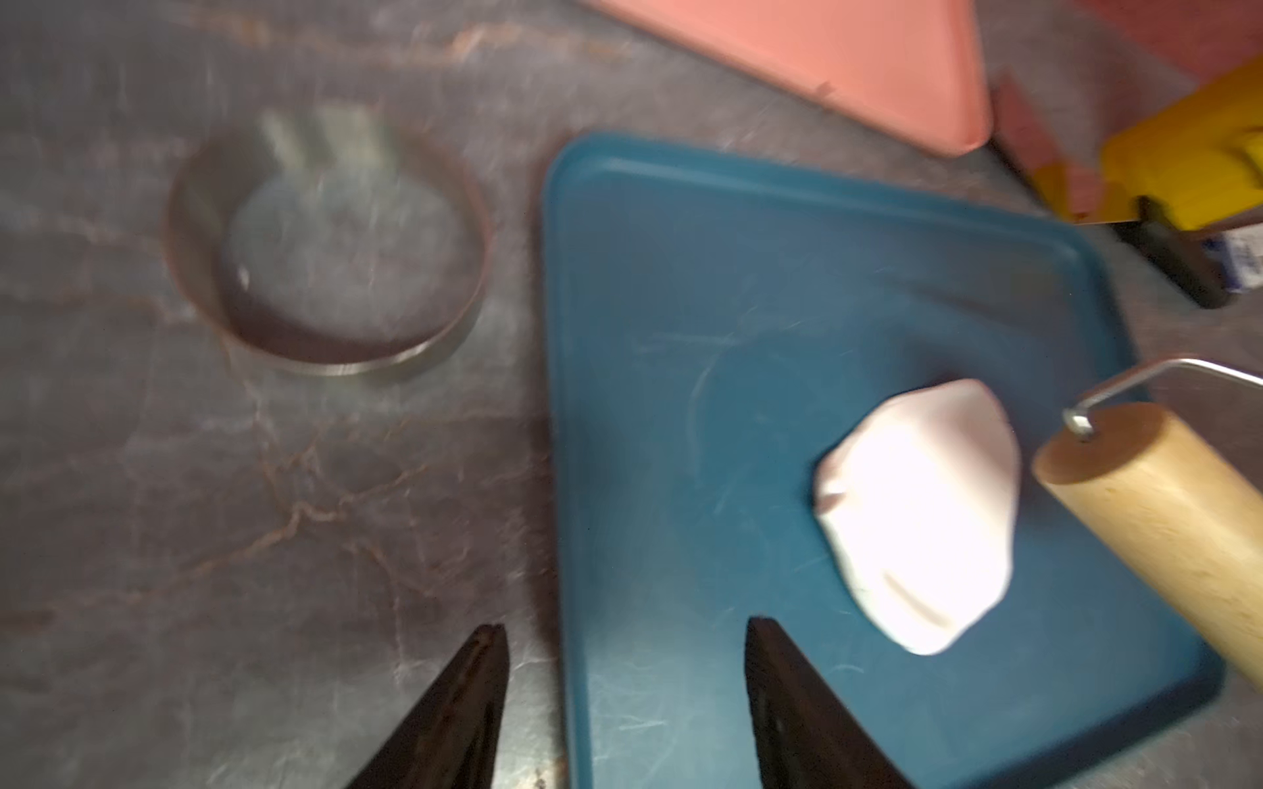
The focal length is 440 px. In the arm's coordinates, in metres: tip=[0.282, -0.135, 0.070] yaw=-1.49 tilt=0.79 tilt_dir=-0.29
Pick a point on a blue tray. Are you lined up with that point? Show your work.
Blue tray: pixel (683, 274)
Spot straight below the gripper: (567, 597)
Offset right in the image ≈ 0.047 m
Offset up in the image ≈ 0.119 m
Image right, in the arm's axes = (cos(yaw), sin(yaw)) = (cos(-1.49), sin(-1.49)) = (0.081, -0.997)
Image up, in the arm's axes = (-sin(yaw), cos(yaw)) = (0.997, 0.081)
Move = offset right * image right + offset up * image up = 0.047 * (0.081, -0.997) + 0.119 * (0.997, 0.081) = (0.122, -0.037) m
New position = tip + move = (0.282, -0.135) + (0.122, -0.037) = (0.404, -0.172) m
Length of the move = sqrt(0.122^2 + (-0.037)^2) = 0.127 m
Lined up (within 0.02 m)? 0.127 >= 0.02, so no
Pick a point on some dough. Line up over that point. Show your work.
Dough: pixel (923, 512)
Spot straight below the gripper: (567, 597)
Offset right in the image ≈ 0.161 m
Offset up in the image ≈ 0.025 m
Image right, in the arm's axes = (cos(yaw), sin(yaw)) = (cos(-1.49), sin(-1.49)) = (0.081, -0.997)
Image up, in the arm's axes = (-sin(yaw), cos(yaw)) = (0.997, 0.081)
Move = offset right * image right + offset up * image up = 0.161 * (0.081, -0.997) + 0.025 * (0.997, 0.081) = (0.038, -0.158) m
New position = tip + move = (0.282, -0.135) + (0.038, -0.158) = (0.320, -0.293) m
Length of the move = sqrt(0.038^2 + (-0.158)^2) = 0.163 m
Lined up to begin with (within 0.02 m)? 0.163 >= 0.02, so no
